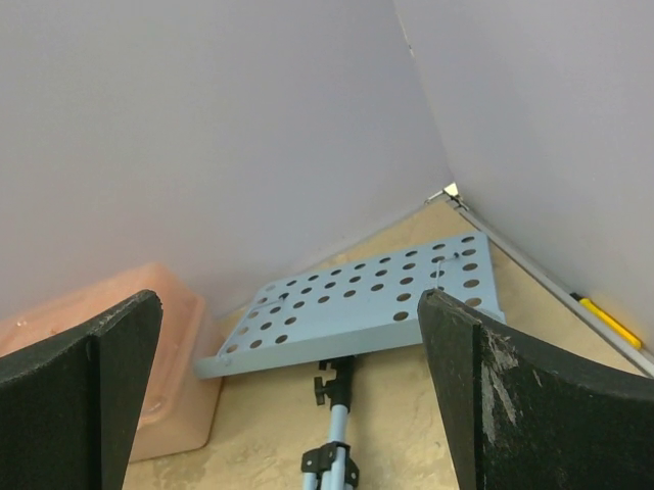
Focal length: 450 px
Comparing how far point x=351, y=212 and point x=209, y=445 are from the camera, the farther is point x=351, y=212.
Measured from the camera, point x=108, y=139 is 0.644 m away.
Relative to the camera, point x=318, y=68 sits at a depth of 0.672 m.
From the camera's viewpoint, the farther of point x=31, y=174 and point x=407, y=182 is point x=407, y=182.
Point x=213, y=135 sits 0.680 m from the camera.
